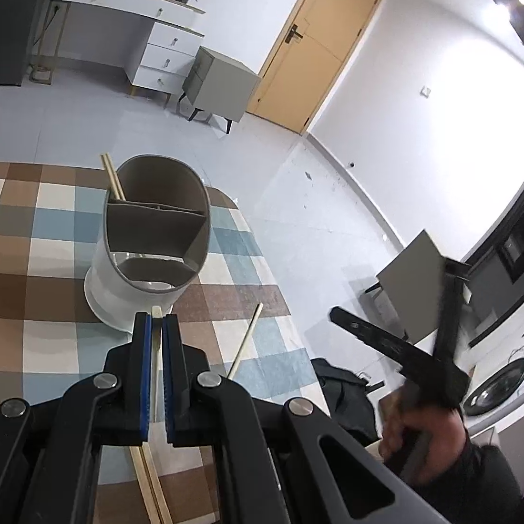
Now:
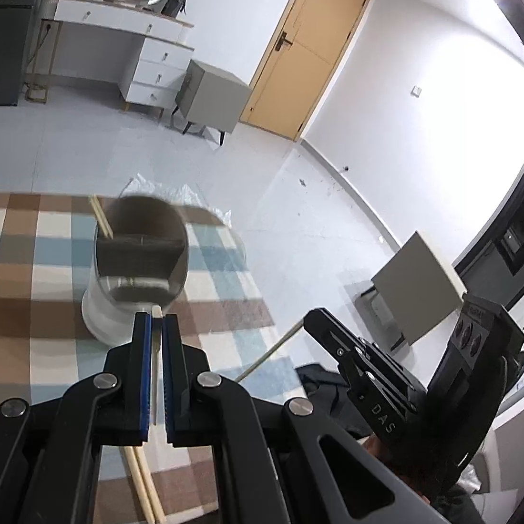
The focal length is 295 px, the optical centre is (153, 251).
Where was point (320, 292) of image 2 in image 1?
[325, 287]
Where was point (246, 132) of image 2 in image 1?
[253, 123]
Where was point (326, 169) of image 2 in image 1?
[332, 164]
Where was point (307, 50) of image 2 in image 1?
[317, 44]
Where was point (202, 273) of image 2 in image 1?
[216, 256]
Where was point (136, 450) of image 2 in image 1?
[142, 451]
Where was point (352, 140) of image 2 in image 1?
[359, 137]
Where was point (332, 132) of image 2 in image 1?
[338, 127]
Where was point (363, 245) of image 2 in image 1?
[367, 242]
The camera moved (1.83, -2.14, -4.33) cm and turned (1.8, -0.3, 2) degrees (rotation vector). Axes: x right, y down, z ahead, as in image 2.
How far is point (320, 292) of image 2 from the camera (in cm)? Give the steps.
In image 1: (325, 287)
Lens distortion: too large to triangulate
Depth by eye ≈ 118.3 cm
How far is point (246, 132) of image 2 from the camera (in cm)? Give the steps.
In image 1: (253, 123)
Lens distortion: too large to triangulate
Depth by eye ≈ 240.4 cm
